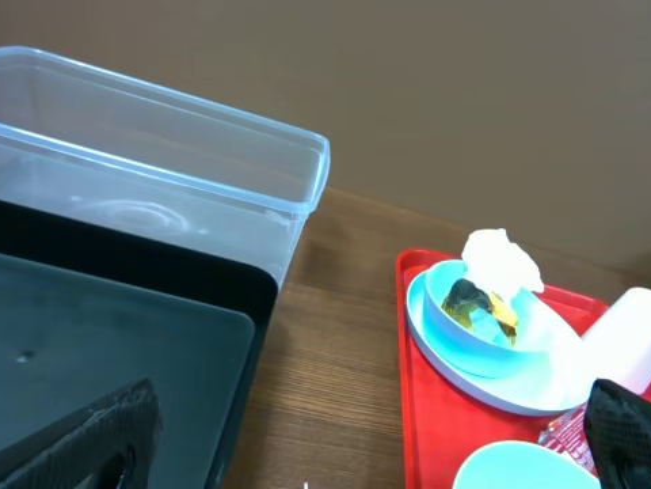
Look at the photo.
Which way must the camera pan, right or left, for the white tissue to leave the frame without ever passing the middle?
left

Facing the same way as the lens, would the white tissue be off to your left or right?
right

